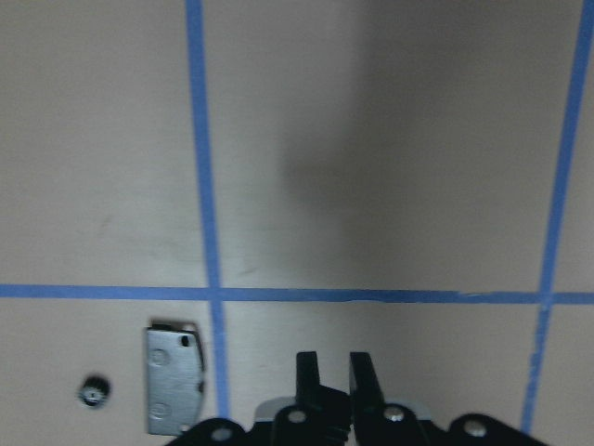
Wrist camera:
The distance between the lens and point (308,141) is 283 mm.
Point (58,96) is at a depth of 271 mm.
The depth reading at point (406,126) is 282 mm.
